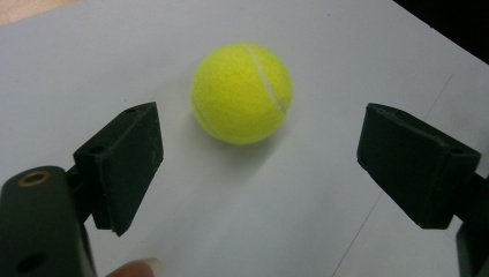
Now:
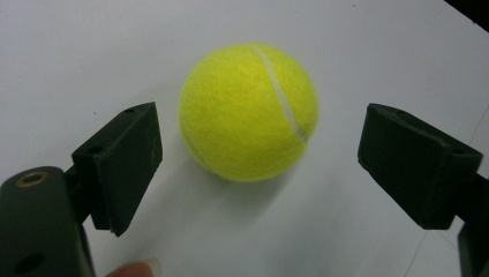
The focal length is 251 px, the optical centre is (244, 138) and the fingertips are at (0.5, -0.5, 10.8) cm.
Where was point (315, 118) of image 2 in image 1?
[289, 94]
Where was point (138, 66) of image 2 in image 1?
[149, 68]
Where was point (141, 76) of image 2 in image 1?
[151, 76]
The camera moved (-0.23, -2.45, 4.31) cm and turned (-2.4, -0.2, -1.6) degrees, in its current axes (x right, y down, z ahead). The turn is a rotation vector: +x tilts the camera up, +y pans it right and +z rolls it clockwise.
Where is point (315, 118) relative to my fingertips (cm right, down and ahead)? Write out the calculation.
Same point in image 1: (289, 94)
Lens distortion: small
Without the rotation = (289, 94) rotated by (2.4, 0.2, 1.6) degrees = (292, 84)
Shift in y = 84 - 118 = -34 px
Pixels from centre = 84 - 138 = -54 px
Depth = (focal length * move down - pixels from centre * move ahead) / shift = (251 * (-2.45) - (-54) * 4.31) / (-34) = (-614.95 - (-232.74)) / (-34) = -382.21 / (-34) = 11.2 cm
Right of the camera = (x - centre x) * depth / focal length = (315 - 244) * 11.2 / 251 = 3.2 cm
Down from the camera = (y - centre y) * depth / focal length = (118 - 138) * 11.2 / 251 = -0.9 cm
From the fingertips = (right, down, depth) - fingertips = (3.2, -0.9, 11.2) - (0.5, -0.5, 10.8) = (2.7, -0.4, 0.4) cm
Is that point where the fingertips would close? maybe
